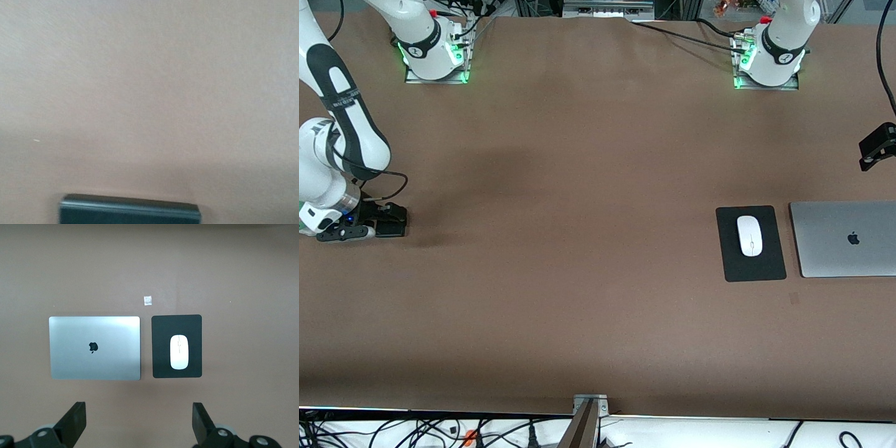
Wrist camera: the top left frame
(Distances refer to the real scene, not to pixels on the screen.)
> How far is it from the spot at pixel (27, 74) over to the spot at pixel (247, 138)?
120 mm
> What's the 3D distance the spot at pixel (250, 50) to the spot at pixel (261, 149)?
50 mm
> Find the distance between the spot at pixel (27, 74) and the camera.
171 mm
> How long would a straight line from the spot at pixel (22, 21) to the spot at pixel (298, 35) be?
141 mm
> Tell me how far into the scene the spot at pixel (250, 50) sits, measured from the camera.
168 mm
> What depth does the camera see the spot at pixel (138, 50) at?
169 mm
> Estimate the distance between the camera and the spot at pixel (298, 35).
167 mm
> Could you estimate how far the spot at pixel (247, 138) is from the camera?
168 mm
